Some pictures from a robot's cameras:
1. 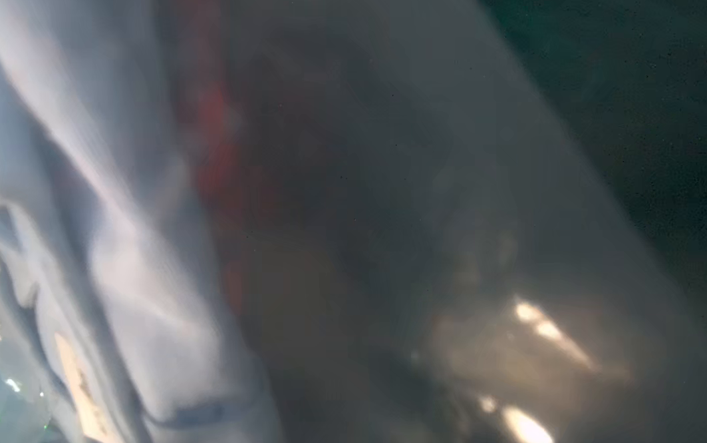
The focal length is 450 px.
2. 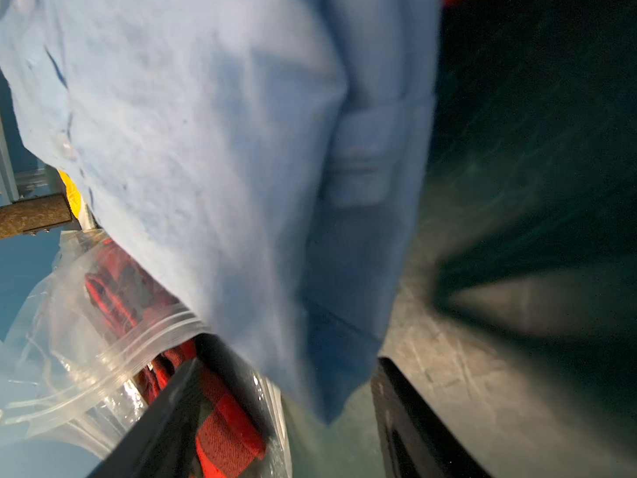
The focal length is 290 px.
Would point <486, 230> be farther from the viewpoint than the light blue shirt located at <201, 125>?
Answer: Yes.
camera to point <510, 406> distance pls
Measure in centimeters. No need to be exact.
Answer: 10
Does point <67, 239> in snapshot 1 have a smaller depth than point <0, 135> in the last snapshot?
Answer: Yes.
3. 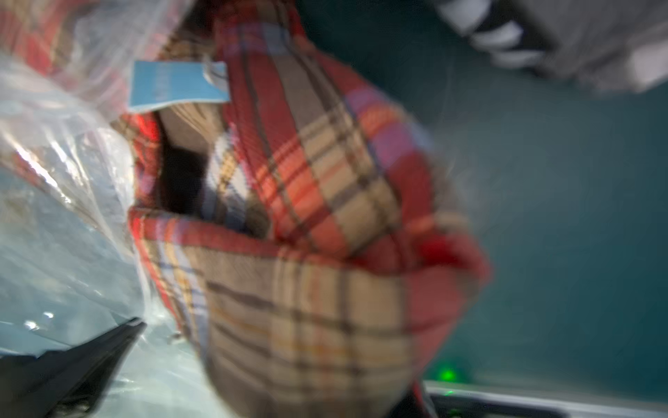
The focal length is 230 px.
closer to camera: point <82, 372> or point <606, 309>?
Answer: point <606, 309>
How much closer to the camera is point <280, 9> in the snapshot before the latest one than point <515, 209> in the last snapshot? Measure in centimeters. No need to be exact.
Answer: 10
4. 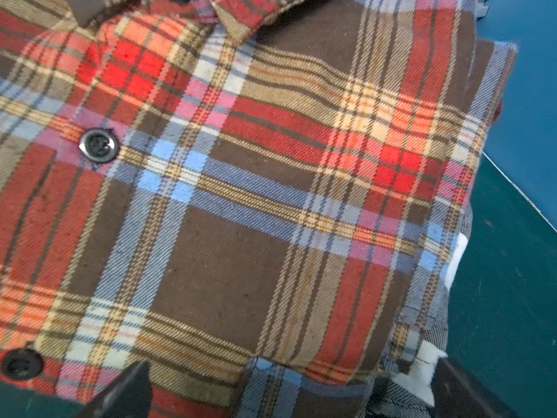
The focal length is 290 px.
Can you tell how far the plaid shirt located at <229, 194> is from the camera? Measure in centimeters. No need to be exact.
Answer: 13
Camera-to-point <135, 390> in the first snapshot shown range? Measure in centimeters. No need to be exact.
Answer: 8
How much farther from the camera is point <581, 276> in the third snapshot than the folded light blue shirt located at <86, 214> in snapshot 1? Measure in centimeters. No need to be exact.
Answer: 8
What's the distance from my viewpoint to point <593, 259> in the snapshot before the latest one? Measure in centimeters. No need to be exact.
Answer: 15
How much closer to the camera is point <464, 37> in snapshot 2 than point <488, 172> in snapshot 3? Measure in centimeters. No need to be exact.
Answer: 6
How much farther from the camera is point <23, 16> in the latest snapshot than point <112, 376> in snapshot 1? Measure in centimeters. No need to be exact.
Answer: 6
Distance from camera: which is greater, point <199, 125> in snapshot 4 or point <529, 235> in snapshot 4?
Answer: point <529, 235> in snapshot 4
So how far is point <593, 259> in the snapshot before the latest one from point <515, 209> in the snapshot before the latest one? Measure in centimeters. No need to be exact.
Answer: 6
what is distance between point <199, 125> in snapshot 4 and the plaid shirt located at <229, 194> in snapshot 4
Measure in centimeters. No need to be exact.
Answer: 3
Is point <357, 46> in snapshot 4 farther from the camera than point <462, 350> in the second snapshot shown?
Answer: Yes.
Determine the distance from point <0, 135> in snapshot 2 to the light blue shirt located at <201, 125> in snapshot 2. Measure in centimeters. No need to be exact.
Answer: 73
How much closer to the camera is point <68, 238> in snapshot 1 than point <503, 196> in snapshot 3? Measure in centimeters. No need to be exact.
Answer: 7
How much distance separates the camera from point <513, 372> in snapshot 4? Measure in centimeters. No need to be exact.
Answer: 16
